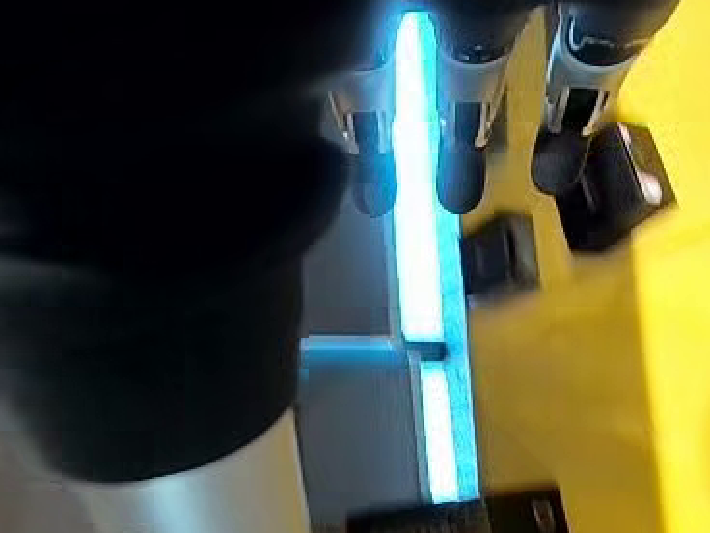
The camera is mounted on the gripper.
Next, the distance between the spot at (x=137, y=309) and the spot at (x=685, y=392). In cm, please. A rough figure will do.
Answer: Roughly 48 cm
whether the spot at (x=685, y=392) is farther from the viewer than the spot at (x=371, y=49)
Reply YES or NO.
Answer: YES
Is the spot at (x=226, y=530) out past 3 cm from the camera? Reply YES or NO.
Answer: YES
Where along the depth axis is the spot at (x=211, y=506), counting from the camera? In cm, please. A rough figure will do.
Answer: Roughly 8 cm
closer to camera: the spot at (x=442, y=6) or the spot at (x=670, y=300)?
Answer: The spot at (x=442, y=6)
